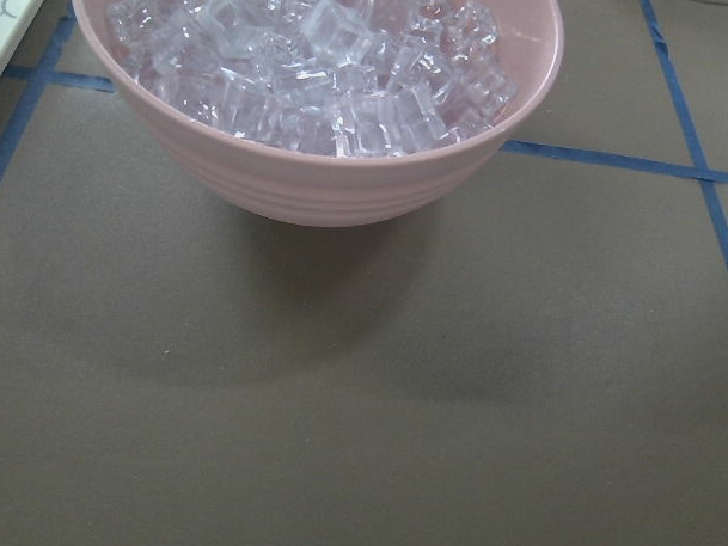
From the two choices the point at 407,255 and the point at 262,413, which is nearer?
the point at 262,413

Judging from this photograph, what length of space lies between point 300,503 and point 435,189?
136 mm

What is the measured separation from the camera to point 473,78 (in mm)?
269

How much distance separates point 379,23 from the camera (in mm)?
289

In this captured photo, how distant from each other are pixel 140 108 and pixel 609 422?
0.239 metres

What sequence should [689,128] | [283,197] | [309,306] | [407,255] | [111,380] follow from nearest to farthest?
[283,197] < [111,380] < [309,306] < [407,255] < [689,128]

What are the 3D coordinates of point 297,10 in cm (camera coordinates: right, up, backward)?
(-3.2, 12.6, -26.7)

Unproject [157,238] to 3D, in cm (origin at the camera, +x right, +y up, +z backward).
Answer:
(-10.0, 1.7, -27.0)

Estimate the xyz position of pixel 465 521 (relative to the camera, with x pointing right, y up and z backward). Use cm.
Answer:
(4.2, -10.2, -22.6)

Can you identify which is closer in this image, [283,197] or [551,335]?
[283,197]

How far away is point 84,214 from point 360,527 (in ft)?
0.631

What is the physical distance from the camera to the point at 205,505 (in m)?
0.215

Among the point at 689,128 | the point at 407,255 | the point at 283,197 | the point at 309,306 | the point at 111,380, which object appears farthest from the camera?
the point at 689,128

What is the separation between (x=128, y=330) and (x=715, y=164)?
36.3 cm

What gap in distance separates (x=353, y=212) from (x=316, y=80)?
68mm

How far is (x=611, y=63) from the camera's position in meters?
0.393

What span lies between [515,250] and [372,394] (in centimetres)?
11.5

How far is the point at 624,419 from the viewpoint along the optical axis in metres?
0.259

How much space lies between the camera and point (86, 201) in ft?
0.898

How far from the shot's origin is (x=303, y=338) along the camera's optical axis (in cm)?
25.5

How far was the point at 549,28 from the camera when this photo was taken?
0.244 m

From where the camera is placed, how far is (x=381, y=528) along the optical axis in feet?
0.723

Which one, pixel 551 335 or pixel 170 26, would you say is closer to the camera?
pixel 170 26
